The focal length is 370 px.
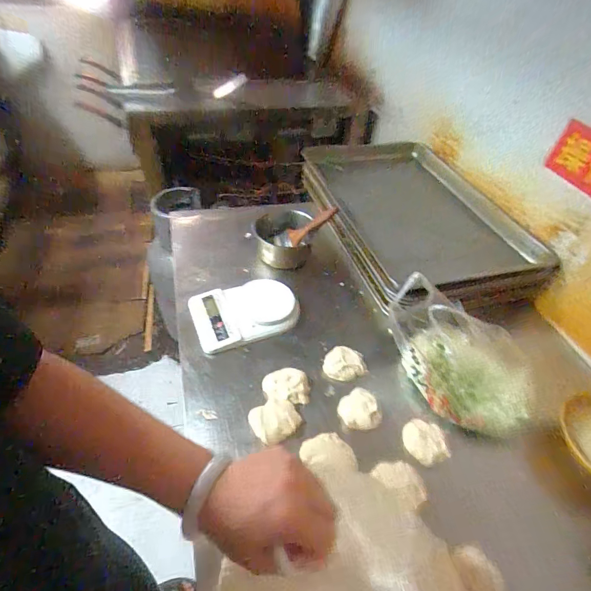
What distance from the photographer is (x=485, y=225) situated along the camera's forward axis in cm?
97.4

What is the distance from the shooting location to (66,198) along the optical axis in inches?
73.91

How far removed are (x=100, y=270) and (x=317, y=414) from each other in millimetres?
1352

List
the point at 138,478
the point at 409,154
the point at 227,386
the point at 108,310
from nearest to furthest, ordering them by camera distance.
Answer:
the point at 138,478 → the point at 227,386 → the point at 409,154 → the point at 108,310

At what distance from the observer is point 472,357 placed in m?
0.652

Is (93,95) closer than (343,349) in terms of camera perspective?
No

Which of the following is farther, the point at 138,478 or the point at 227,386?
the point at 227,386

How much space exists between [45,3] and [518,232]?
1.617 metres

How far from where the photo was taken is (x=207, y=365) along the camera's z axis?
26.33 inches

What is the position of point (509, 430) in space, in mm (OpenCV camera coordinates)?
(350, 221, 602)

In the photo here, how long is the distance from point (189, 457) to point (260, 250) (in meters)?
0.569

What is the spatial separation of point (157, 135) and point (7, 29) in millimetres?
818

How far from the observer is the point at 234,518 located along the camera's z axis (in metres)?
0.259

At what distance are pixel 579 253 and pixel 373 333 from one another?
0.441m

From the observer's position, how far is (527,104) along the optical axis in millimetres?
833

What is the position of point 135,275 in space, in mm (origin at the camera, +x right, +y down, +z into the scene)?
(-685, -87, 1581)

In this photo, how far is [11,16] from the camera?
136.4 cm

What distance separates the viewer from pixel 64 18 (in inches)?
53.52

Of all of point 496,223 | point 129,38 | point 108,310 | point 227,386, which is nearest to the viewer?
point 227,386

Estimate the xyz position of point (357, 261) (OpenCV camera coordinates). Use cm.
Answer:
(13.6, -7.4, 81.0)

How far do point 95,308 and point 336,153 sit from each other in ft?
3.923

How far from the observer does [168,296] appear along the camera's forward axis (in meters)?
1.302

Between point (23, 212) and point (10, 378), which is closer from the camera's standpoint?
point (10, 378)
